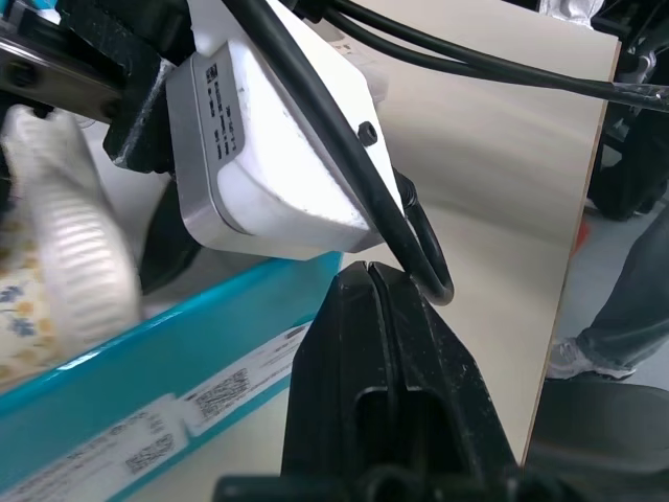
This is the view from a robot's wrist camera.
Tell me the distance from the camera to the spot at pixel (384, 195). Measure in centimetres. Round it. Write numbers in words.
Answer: seven centimetres
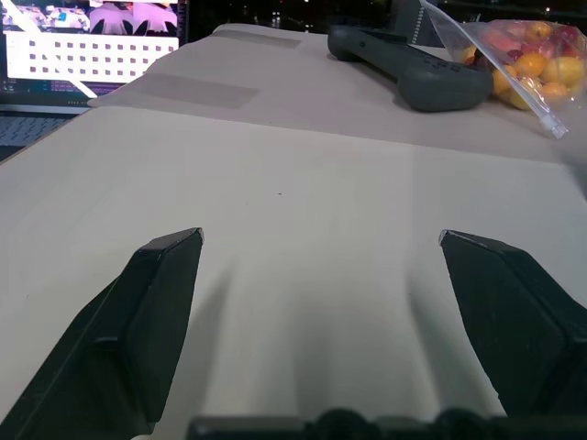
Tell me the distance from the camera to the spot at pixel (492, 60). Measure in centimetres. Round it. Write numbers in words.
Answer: twenty-nine centimetres
